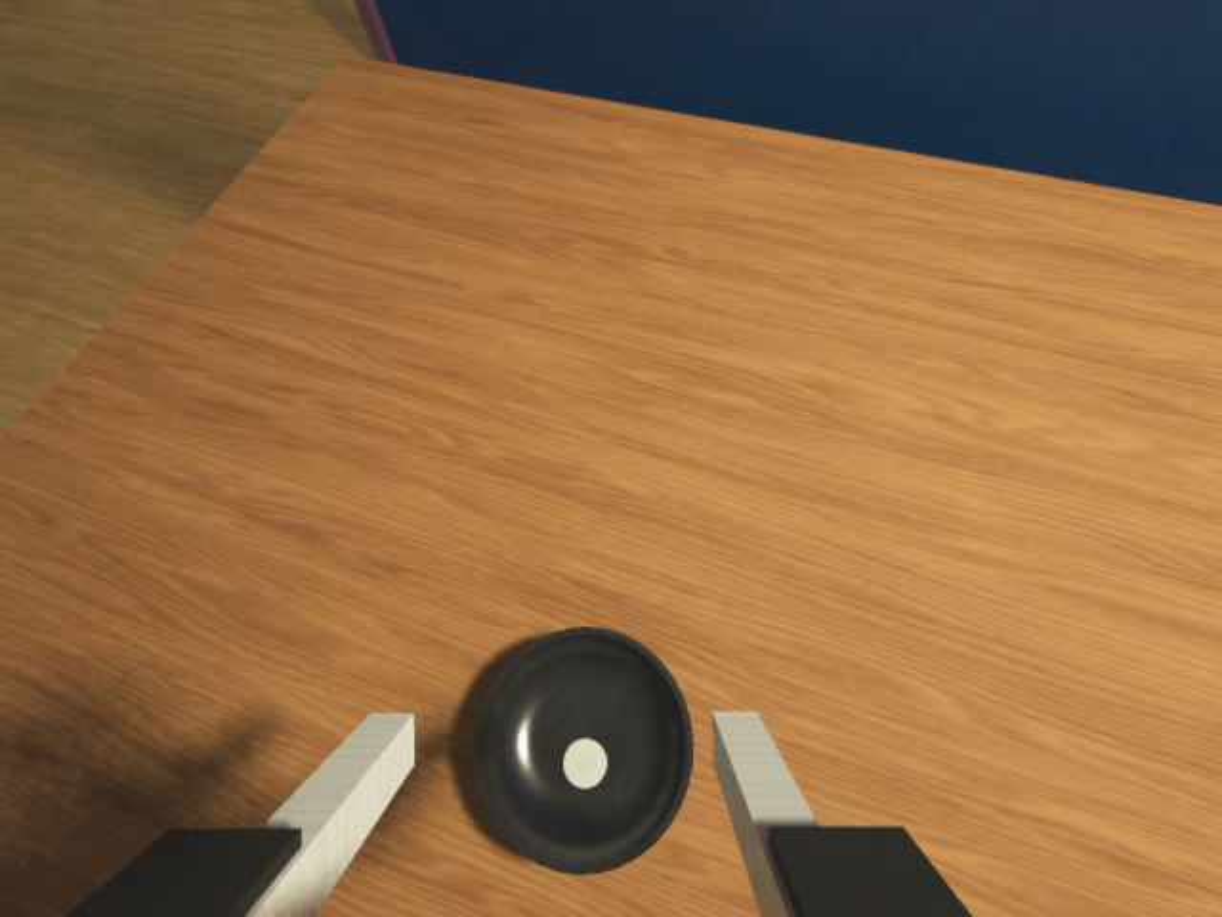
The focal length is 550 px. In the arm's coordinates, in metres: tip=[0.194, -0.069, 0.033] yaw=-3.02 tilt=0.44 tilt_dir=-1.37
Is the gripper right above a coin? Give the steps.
Coin: pixel (585, 763)
Spot straight below the gripper: (602, 724)
Offset right in the picture ≈ -0.007 m
Offset up in the picture ≈ -0.015 m
Picture right, in the arm's axes = (cos(yaw), sin(yaw)) = (cos(-3.02), sin(-3.02)) = (-0.993, -0.121)
Picture up, in the arm's axes = (-sin(yaw), cos(yaw)) = (0.121, -0.993)
Move = offset right × picture right + offset up × picture up = -0.007 × (-0.993, -0.121) + (-0.015) × (0.121, -0.993) = (0.005, 0.016) m
Goal = tip + move = (0.194, -0.069) + (0.005, 0.016) = (0.199, -0.053) m
Length of the move = √(0.005² + 0.016²) = 0.017 m
Lined up (within 0.02 m)? 0.017 < 0.02, so yes
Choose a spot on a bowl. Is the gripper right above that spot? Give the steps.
Bowl: pixel (564, 711)
Spot straight below the gripper: (602, 724)
Offset right in the picture ≈ -0.018 m
Offset up in the picture ≈ 0.005 m
Picture right, in the arm's axes = (cos(yaw), sin(yaw)) = (cos(-3.02), sin(-3.02)) = (-0.993, -0.121)
Picture up, in the arm's axes = (-sin(yaw), cos(yaw)) = (0.121, -0.993)
Move = offset right × picture right + offset up × picture up = -0.018 × (-0.993, -0.121) + 0.005 × (0.121, -0.993) = (0.018, -0.003) m
Goal = tip + move = (0.194, -0.069) + (0.018, -0.003) = (0.212, -0.072) m
Length of the move = √(0.018² + (-0.003)²) = 0.018 m
Lined up (within 0.02 m)? 0.018 < 0.02, so yes
